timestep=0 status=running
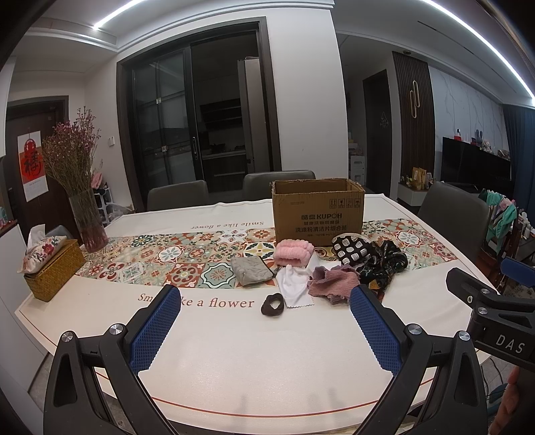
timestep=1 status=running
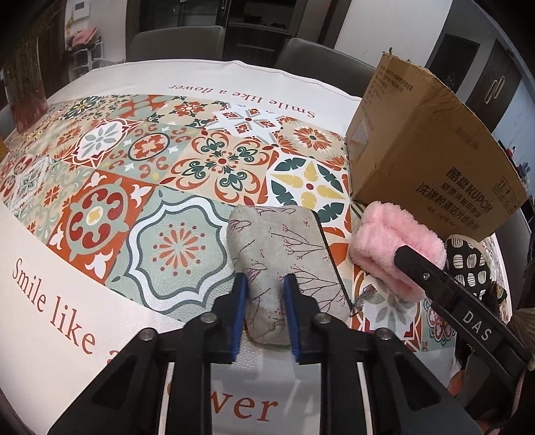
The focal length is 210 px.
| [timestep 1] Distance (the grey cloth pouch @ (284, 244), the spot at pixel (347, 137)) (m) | 0.216 |
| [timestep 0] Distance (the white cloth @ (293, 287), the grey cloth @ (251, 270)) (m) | 0.106 |
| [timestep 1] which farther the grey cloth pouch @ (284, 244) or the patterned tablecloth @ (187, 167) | patterned tablecloth |
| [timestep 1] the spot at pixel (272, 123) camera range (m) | 0.257 |
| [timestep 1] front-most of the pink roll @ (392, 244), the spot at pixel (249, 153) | pink roll @ (392, 244) |
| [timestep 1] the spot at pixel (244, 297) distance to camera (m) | 0.101 |
